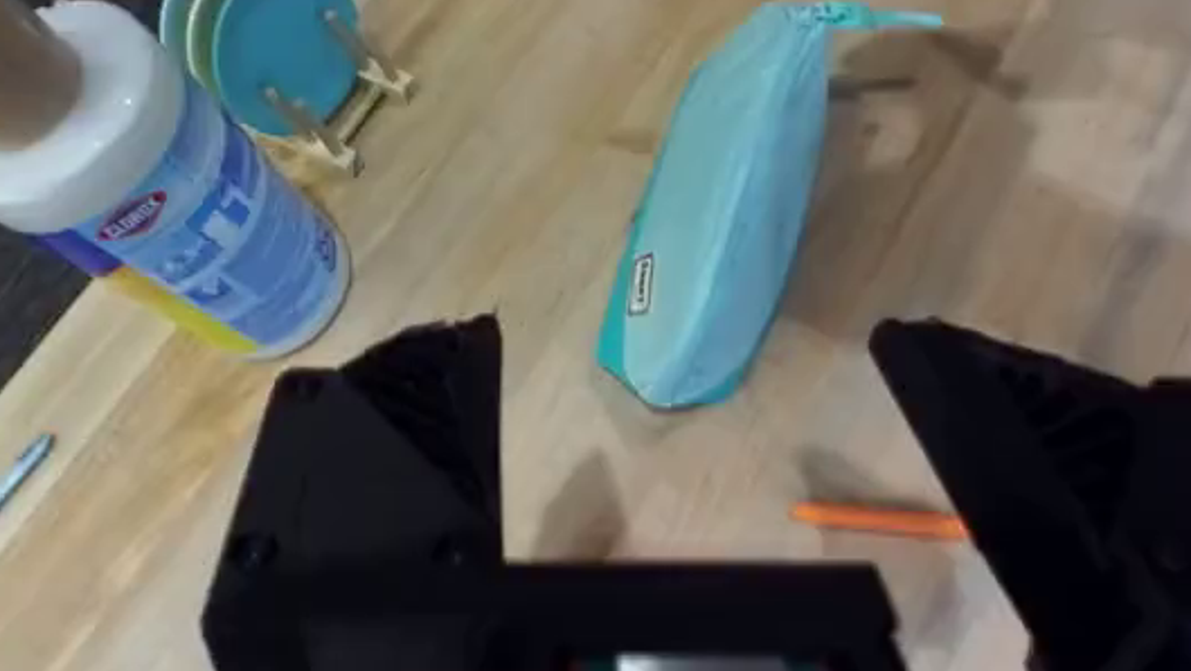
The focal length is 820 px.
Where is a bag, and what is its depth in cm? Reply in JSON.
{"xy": [735, 201], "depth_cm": 38.6}
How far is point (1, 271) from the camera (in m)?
1.780
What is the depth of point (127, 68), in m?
0.350
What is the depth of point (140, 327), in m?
0.558
